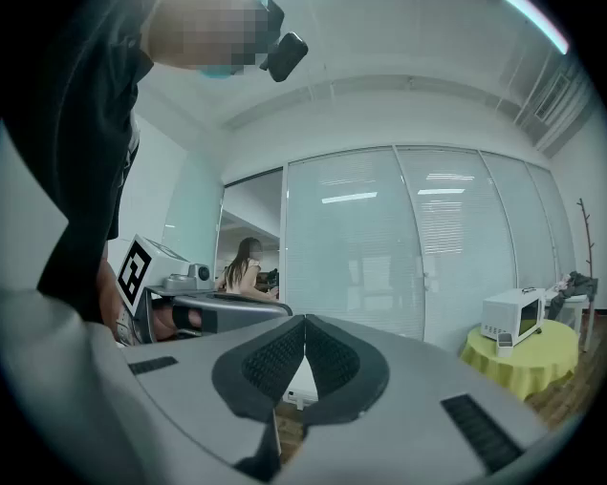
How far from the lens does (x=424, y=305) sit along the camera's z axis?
2.646 ft

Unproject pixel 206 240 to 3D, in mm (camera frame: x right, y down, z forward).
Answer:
(-1097, -25, 1467)

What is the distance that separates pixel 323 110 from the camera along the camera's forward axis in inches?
56.68

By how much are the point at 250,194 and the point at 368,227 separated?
127.3cm

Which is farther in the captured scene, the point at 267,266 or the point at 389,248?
the point at 267,266

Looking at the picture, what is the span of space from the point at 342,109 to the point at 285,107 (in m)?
0.917

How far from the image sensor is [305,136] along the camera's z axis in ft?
4.687

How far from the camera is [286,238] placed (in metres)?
1.254

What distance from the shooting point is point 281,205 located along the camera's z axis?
132.4 centimetres

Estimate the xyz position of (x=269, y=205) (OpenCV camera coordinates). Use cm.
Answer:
(-34.7, -37.1, 140.9)

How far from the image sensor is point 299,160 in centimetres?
138.4

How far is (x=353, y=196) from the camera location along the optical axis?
1.140 m

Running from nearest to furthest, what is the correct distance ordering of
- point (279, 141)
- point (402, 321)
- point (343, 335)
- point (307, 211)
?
point (343, 335)
point (402, 321)
point (307, 211)
point (279, 141)

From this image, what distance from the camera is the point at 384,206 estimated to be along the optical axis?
1044 mm

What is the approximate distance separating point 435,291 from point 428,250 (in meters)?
0.305

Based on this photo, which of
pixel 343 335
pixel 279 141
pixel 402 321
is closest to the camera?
pixel 343 335

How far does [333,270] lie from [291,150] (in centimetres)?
134.9

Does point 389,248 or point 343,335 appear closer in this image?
point 343,335

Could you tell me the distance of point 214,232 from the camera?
1.568m

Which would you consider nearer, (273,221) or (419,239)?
(419,239)

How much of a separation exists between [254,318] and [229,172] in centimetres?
211.8

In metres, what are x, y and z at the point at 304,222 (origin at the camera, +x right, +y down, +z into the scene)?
(0.008, -0.168, 1.227)

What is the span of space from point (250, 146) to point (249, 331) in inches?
87.70
